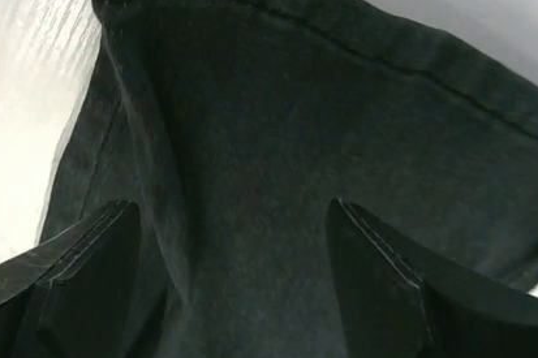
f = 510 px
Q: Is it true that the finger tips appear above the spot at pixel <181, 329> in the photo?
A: yes
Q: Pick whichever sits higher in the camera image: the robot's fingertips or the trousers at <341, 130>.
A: the trousers at <341, 130>
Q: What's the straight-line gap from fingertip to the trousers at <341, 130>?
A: 5.4 cm
